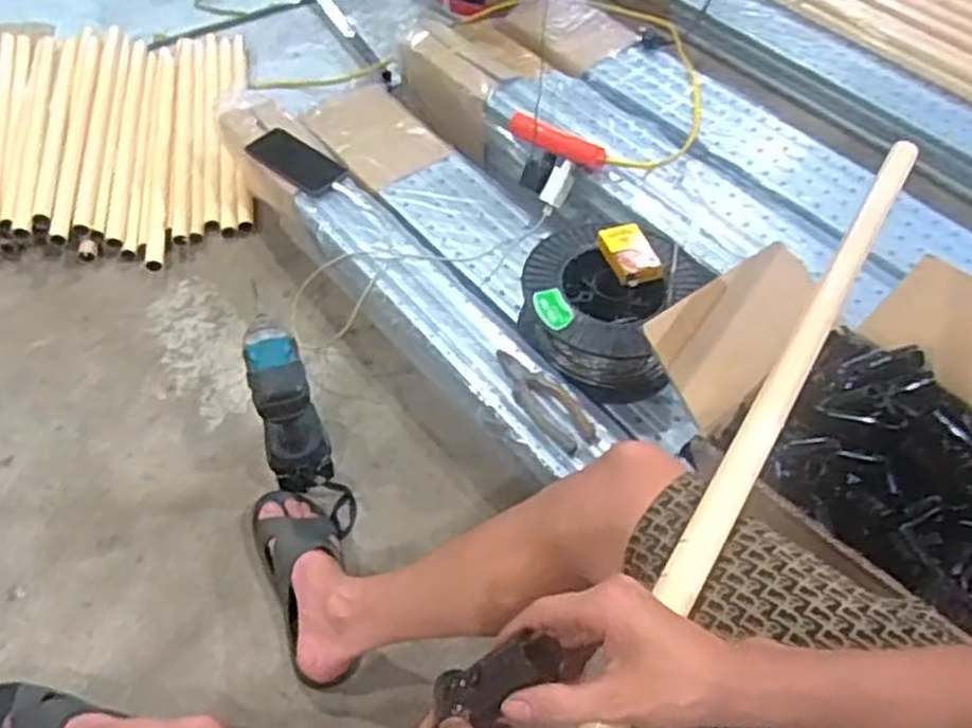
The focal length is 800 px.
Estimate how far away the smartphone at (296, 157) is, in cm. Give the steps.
Edge pixels: (256, 138), (331, 188)
True span across the view ≈ 13.8 cm
Span in the image = √((331 - 256)² + (188 - 138)²) = 90 px
Depth = focal length · true span / span in the image = 800 · 13.8 / 90 = 122.7 cm
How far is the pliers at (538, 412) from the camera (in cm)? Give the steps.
Edge pixels: (497, 350), (591, 444)
True span across the view ≈ 16.3 cm
Span in the image = √((591 - 497)² + (444 - 350)²) = 133 px
Depth = focal length · true span / span in the image = 800 · 16.3 / 133 = 98.0 cm
